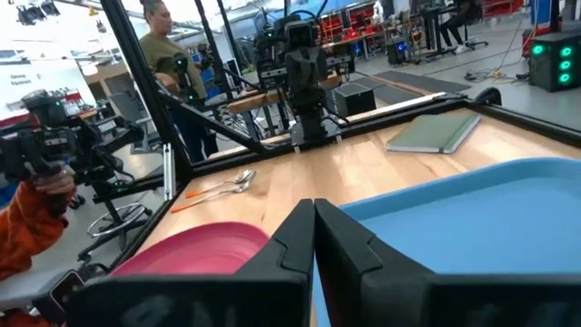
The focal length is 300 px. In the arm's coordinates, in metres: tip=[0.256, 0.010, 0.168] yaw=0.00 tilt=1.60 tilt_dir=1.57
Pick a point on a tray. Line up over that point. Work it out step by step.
Tray: pixel (483, 222)
Spot straight below the gripper: below the image
Error right in the image ≈ 0.169 m
Error up in the image ≈ 0.202 m
Image right, in the arm's axes = (cos(yaw), sin(yaw)) = (cos(0.00), sin(0.00)) = (1.000, 0.000)
Image up, in the arm's axes = (-sin(yaw), cos(yaw)) = (0.000, 1.000)
Move = error right * image right + error up * image up = 0.169 * (1.000, 0.000) + 0.202 * (0.000, 1.000) = (0.169, 0.202) m
Goal = tip + move = (0.256, 0.010) + (0.169, 0.202) = (0.425, 0.212) m
Length of the move = sqrt(0.169^2 + 0.202^2) = 0.263 m
Lined up before moving (within 0.02 m)? 0.263 >= 0.02, so no
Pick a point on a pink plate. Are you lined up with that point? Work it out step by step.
Pink plate: pixel (212, 248)
Spot straight below the gripper: below the image
Error right in the image ≈ -0.182 m
Error up in the image ≈ 0.280 m
Image right, in the arm's axes = (cos(yaw), sin(yaw)) = (cos(0.00), sin(0.00)) = (1.000, 0.000)
Image up, in the arm's axes = (-sin(yaw), cos(yaw)) = (0.000, 1.000)
Move = error right * image right + error up * image up = -0.182 * (1.000, 0.000) + 0.280 * (0.000, 1.000) = (-0.182, 0.280) m
Goal = tip + move = (0.256, 0.010) + (-0.182, 0.280) = (0.074, 0.290) m
Length of the move = sqrt((-0.182)^2 + 0.280^2) = 0.334 m
Lined up (within 0.02 m)? 0.334 >= 0.02, so no
